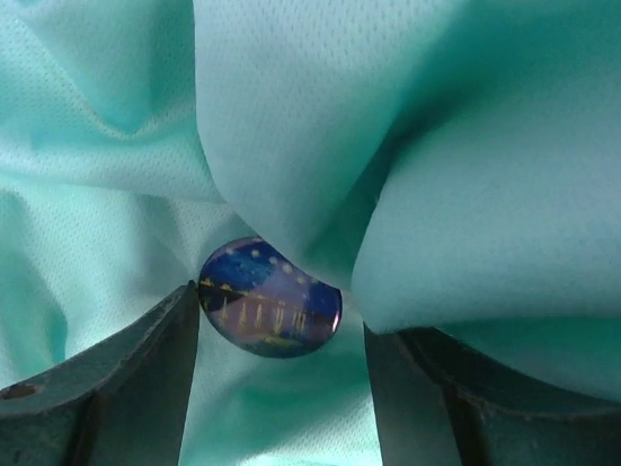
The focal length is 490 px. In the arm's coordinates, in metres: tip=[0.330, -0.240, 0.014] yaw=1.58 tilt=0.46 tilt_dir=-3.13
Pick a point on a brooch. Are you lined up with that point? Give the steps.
Brooch: at (269, 299)
Spot straight below the gripper: (280, 295)
Gap right in the image ≈ -0.003 m
Gap up in the image ≈ 0.004 m
Image right, in the arm's axes = (cos(yaw), sin(yaw)) = (cos(1.58), sin(1.58)) = (-0.009, 1.000)
Image up, in the arm's axes = (-sin(yaw), cos(yaw)) = (-1.000, -0.009)
Move = gap right × image right + gap up × image up = -0.003 × (-0.009, 1.000) + 0.004 × (-1.000, -0.009) = (-0.004, -0.003) m
Goal = tip + move = (0.330, -0.240) + (-0.004, -0.003) = (0.326, -0.243) m
Distance to move = √((-0.004)² + (-0.003)²) = 0.005 m
Lined up (within 0.02 m)? 0.005 < 0.02, so yes
